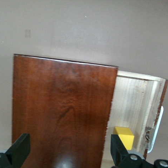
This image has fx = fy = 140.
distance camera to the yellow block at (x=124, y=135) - 40.2 cm
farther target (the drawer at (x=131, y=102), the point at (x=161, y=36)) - The point at (x=161, y=36)
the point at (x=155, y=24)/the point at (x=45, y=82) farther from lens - The point at (x=155, y=24)
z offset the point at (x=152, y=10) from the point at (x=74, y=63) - 16.9 cm
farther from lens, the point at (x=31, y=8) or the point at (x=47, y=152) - The point at (x=31, y=8)
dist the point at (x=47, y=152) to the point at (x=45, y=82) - 19.9 cm
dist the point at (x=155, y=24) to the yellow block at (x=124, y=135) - 40.6 cm
